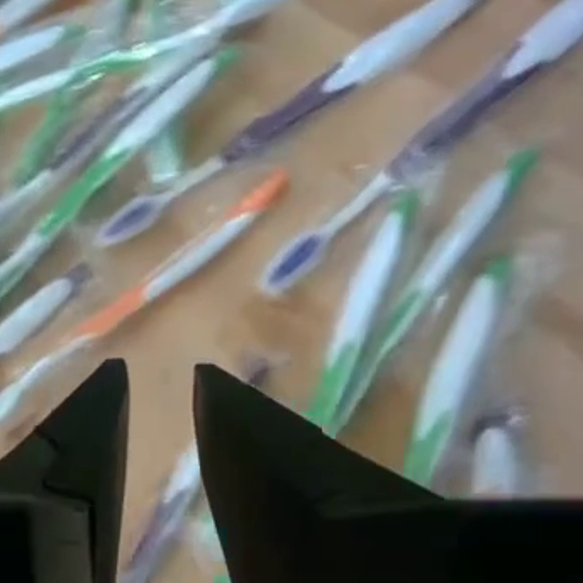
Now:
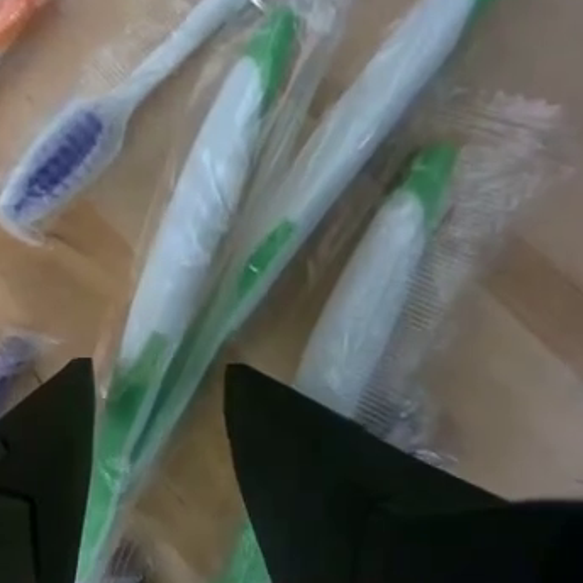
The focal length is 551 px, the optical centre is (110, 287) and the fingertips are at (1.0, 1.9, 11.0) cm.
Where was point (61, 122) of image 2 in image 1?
[293, 242]
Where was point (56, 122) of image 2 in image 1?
[290, 242]
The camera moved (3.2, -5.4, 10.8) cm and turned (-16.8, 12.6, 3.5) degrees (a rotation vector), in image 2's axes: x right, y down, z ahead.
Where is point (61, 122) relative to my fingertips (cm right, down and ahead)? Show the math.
Same point in image 1: (293, 242)
Lens distortion: small
With the camera's turn undone = (293, 242) rotated by (16.8, -12.6, -3.5) degrees = (165, 68)
Shift in x = 165 − 61 = 104 px
Pixels from centre = 165 − 110 = 55 px
Depth = (focal length × move right − pixels from centre × move ahead) ÷ shift = (551 × 3.2 − 55 × 10.8) ÷ 104 = (1763.2 − 594) ÷ 104 = 1169.2 ÷ 104 = 11.2 cm
Right of the camera = (x − centre x) × depth ÷ focal length = (61 − 110) × 11.2 ÷ 551 = -1.0 cm
Down from the camera = (y − centre y) × depth ÷ focal length = (122 − 287) × 11.2 ÷ 551 = -3.4 cm
From the fingertips = (right, down, depth) − fingertips = (-1.0, -3.4, 11.2) − (1.0, 1.9, 11.0) = (-2.0, -5.3, 0.2) cm
Would closing now pinch that exact spot? no
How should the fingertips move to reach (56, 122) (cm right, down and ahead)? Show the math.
Same point in image 1: (290, 242)
Lens distortion: small
With the camera's turn undone = (290, 242) rotated by (16.8, -12.6, -3.5) degrees = (162, 68)
Shift in x = 162 − 56 = 106 px
Pixels from centre = 162 − 110 = 52 px
Depth = (focal length × move right − pixels from centre × move ahead) ÷ shift = (551 × 3.2 − 52 × 10.8) ÷ 106 = (1763.2 − 561.6) ÷ 106 = 1201.6 ÷ 106 = 11.3 cm
Right of the camera = (x − centre x) × depth ÷ focal length = (56 − 110) × 11.3 ÷ 551 = -1.1 cm
Down from the camera = (y − centre y) × depth ÷ focal length = (122 − 287) × 11.3 ÷ 551 = -3.4 cm
From the fingertips = (right, down, depth) − fingertips = (-1.1, -3.4, 11.3) − (1.0, 1.9, 11.0) = (-2.1, -5.3, 0.3) cm
Would closing now pinch that exact spot? no
